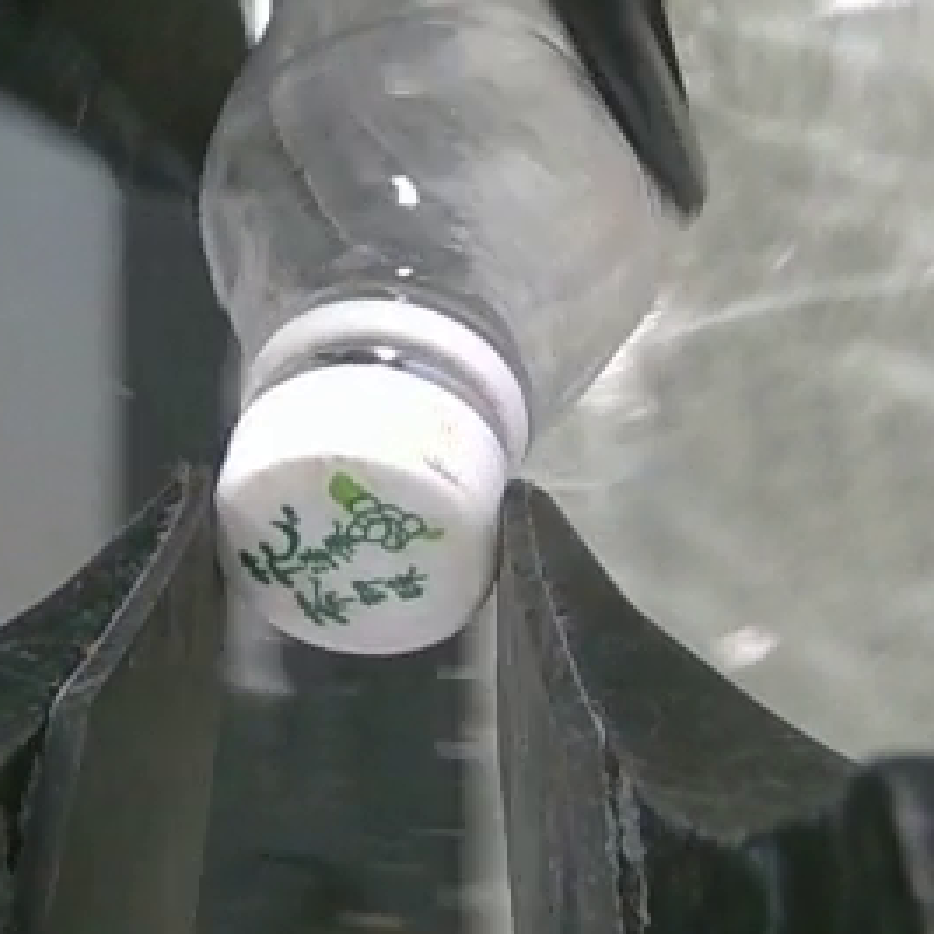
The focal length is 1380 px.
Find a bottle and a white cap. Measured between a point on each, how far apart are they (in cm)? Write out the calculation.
Bottle: at (439, 232), depth: about 15.3 cm
White cap: at (362, 480), depth: about 13.0 cm
Gap in the image plane: about 2.6 cm
Depth gap = 15.3 - 13.0 = 2.3 cm
Distance = sqrt(gap in the image plane^2 + depth gap^2) = sqrt(2.6^2 + 2.3^2) = 3.5 cm
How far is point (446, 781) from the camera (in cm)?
37.7
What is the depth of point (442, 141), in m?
0.16
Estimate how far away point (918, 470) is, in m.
0.35
